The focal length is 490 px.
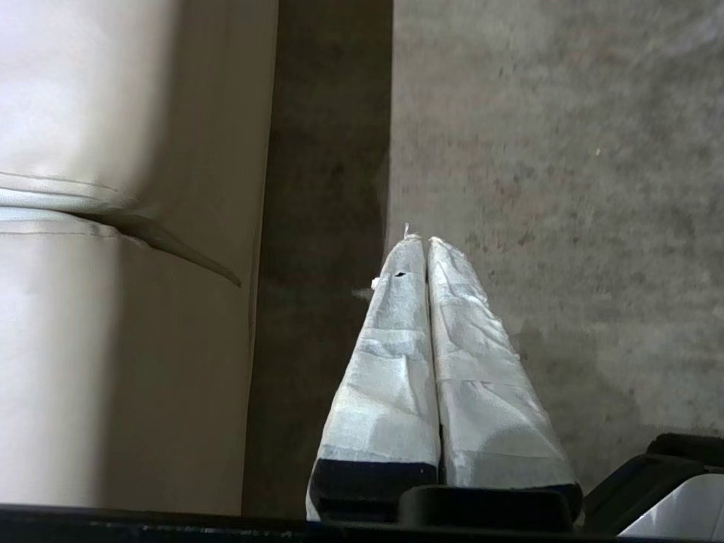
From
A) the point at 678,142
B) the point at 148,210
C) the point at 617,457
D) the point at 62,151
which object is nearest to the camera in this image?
the point at 62,151

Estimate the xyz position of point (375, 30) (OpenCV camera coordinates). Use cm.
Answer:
(1.9, -34.4, 70.2)

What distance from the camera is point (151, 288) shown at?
26.7cm

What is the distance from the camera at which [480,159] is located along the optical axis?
659 millimetres

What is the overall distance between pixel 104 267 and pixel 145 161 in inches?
2.18

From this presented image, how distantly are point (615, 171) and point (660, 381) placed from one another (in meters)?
0.279

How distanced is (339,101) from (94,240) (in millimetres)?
513

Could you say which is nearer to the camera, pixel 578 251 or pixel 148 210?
pixel 148 210

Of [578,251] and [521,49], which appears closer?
[578,251]

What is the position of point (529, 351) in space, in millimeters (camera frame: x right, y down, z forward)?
(212, 102, 609)

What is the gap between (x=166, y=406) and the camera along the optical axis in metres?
0.277

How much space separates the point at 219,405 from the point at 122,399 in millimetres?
149

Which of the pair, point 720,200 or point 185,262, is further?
point 720,200

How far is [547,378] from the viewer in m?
0.603

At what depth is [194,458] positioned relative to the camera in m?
0.319

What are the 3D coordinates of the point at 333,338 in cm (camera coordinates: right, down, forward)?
(-3.6, 8.6, 62.6)

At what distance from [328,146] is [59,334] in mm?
507

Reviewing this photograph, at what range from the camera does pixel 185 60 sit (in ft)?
0.881

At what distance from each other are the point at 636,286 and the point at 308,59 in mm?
542

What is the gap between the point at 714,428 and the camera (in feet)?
1.906

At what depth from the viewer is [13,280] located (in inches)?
8.57

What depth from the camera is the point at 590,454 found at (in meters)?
0.585

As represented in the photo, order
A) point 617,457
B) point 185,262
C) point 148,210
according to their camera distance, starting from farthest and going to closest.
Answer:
point 617,457, point 185,262, point 148,210
